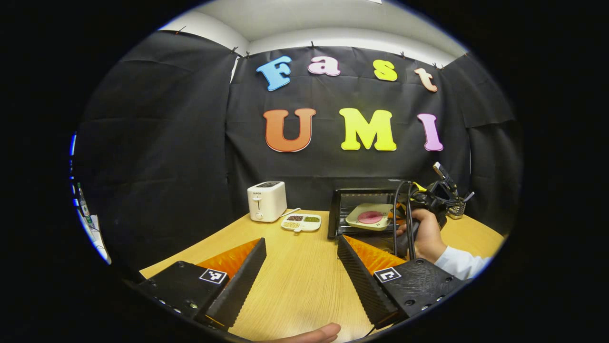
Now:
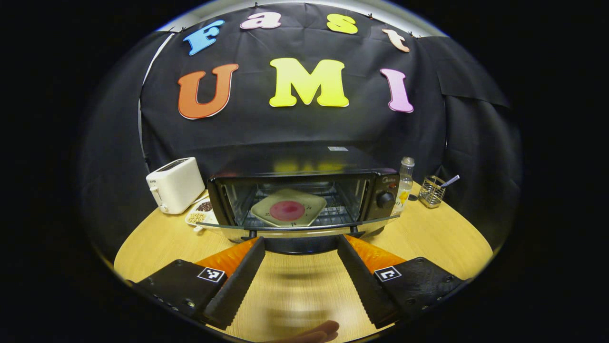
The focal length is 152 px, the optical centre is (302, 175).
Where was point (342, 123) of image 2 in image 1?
[392, 163]
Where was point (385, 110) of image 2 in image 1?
[422, 151]
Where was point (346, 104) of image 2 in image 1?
[395, 148]
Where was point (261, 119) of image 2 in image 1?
[334, 158]
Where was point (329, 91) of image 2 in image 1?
[382, 138]
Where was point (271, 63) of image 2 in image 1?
[340, 112]
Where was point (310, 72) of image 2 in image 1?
[368, 122]
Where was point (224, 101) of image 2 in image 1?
[306, 141]
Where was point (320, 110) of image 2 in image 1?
[377, 153]
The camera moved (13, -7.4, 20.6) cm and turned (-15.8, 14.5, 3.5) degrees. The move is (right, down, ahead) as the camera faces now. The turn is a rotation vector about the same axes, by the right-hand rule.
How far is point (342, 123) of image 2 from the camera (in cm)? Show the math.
Same point in image 1: (392, 163)
Lens distortion: too large to triangulate
Depth ≈ 55.4 cm
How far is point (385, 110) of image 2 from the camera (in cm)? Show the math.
Same point in image 1: (422, 151)
Lens distortion: too large to triangulate
Depth ≈ 53.6 cm
